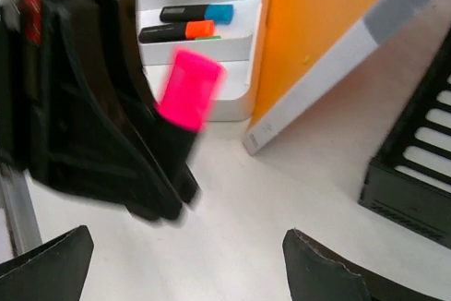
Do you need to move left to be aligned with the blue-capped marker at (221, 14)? no
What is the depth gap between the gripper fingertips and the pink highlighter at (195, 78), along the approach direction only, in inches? Looks like 2.6in.
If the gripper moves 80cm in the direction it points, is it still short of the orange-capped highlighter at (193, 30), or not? no
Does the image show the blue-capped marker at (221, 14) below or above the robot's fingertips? In the image, the blue-capped marker at (221, 14) is above the robot's fingertips.
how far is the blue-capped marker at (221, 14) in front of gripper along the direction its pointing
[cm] Still 39.4cm.
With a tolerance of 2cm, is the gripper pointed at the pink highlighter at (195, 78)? no
